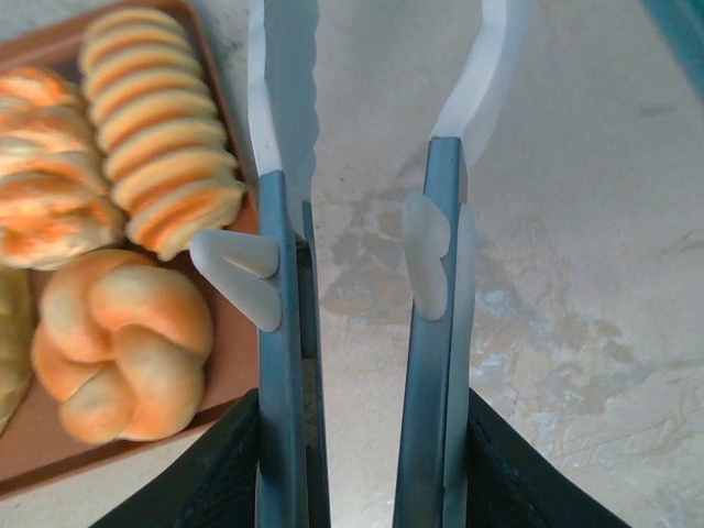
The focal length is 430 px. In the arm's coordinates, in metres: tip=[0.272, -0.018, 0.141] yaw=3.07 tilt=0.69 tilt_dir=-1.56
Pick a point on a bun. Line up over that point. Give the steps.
Bun: pixel (123, 343)
Spot straight below the gripper: (378, 373)
Error right in the image ≈ -0.121 m
Error up in the image ≈ 0.016 m
Image right, in the arm's axes = (cos(yaw), sin(yaw)) = (cos(3.07), sin(3.07)) = (-0.997, 0.072)
Image up, in the arm's axes = (-sin(yaw), cos(yaw)) = (-0.072, -0.997)
Move = error right · image right + error up · image up = -0.121 · (-0.997, 0.072) + 0.016 · (-0.072, -0.997) = (0.119, -0.025) m
New position = tip + move = (0.272, -0.018) + (0.119, -0.025) = (0.391, -0.043) m
Length of the move = √(0.119² + (-0.025)²) = 0.122 m
Lined up before the move (within 0.02 m)? 0.122 ≥ 0.02, so no
